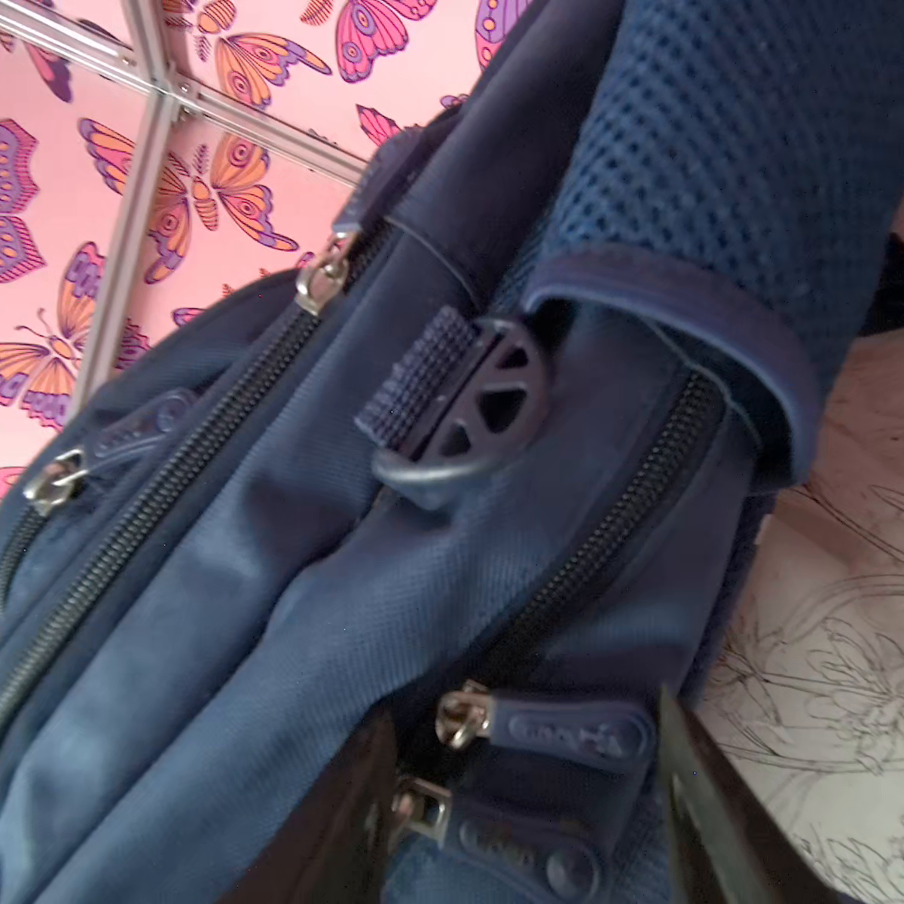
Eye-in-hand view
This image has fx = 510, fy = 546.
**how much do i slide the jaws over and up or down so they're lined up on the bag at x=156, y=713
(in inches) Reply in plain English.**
Approximately 2.6 inches left and 0.2 inches up.

